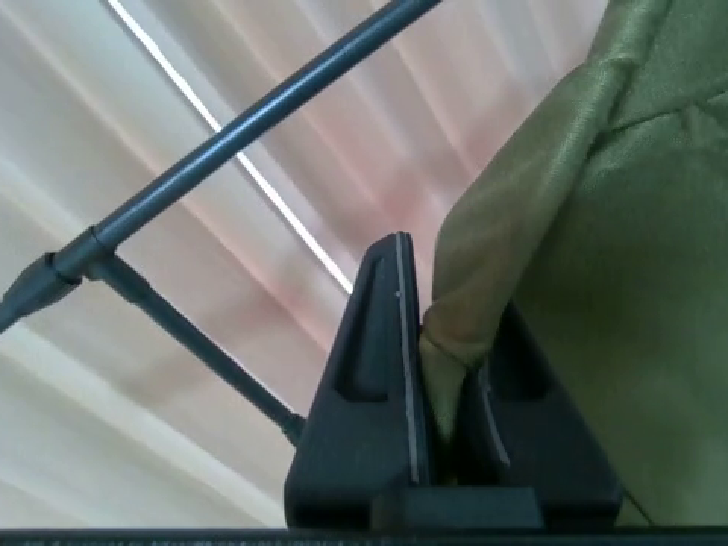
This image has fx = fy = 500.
Guess how far the point at 398,65 is from the lens. [cm]

From where the picture was taken, the point at 398,65 is about 62.1 centimeters away.

Tell me if the point at 170,375 is farther away than the point at 11,207. Return a boolean.

true

I need the actual distance from the point at 451,37 to the point at 188,49, not the on-screen one. [cm]

The distance separating the point at 451,37 and the point at 188,49 is roughly 31.6 centimeters.

Estimate the distance between the camera and the point at 188,49. [cm]

Seen from the camera, the point at 188,49 lies at a depth of 55.1 centimeters.

